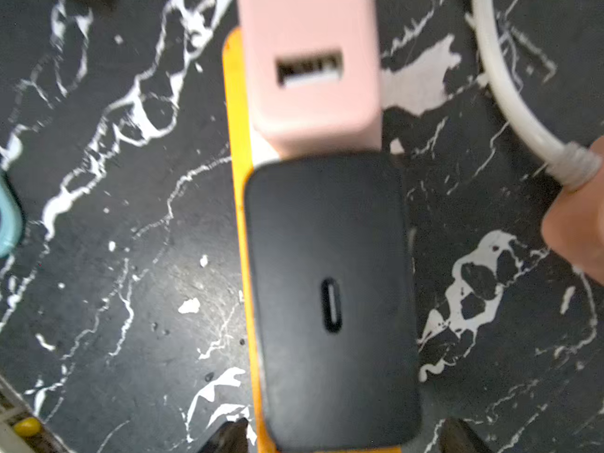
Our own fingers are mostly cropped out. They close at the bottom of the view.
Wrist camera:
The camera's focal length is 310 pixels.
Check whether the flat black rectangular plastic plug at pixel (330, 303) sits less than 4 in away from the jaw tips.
Yes
